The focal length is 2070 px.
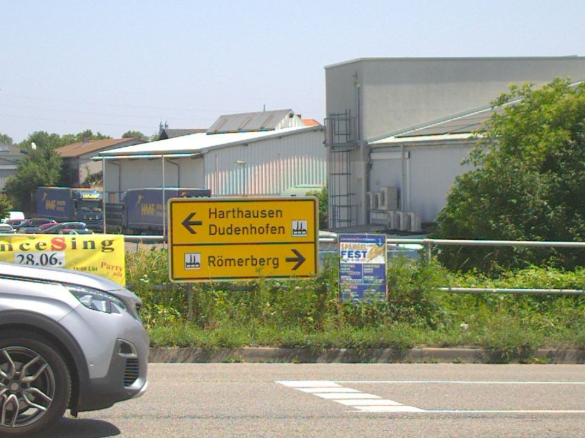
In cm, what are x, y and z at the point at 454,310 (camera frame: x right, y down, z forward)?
(196, 111, 2522)

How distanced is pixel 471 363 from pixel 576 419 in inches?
279

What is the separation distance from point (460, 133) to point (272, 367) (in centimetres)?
4834

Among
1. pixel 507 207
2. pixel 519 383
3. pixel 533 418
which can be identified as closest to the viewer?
pixel 533 418

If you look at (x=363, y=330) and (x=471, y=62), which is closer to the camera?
(x=363, y=330)

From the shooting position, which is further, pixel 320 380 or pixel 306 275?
pixel 306 275

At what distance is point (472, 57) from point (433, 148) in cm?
801

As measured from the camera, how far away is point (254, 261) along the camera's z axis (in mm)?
25097

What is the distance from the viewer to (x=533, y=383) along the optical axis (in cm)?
1897

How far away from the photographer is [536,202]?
124ft

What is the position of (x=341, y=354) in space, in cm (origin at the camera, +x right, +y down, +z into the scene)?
(53, 145, 2226)

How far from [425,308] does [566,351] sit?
161 cm

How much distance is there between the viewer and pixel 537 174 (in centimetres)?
3787

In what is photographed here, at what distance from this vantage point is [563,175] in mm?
38624

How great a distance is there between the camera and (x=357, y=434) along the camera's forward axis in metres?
13.7

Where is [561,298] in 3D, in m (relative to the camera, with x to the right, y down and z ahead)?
(3.39, 1.00, 26.33)

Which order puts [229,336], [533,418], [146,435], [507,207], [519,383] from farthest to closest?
[507,207]
[229,336]
[519,383]
[533,418]
[146,435]

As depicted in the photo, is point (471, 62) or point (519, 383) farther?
point (471, 62)

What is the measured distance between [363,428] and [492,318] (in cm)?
1137

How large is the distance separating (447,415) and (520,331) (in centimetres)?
761

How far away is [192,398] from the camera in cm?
1645

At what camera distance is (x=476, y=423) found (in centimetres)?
1484

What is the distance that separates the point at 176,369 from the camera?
2028 cm
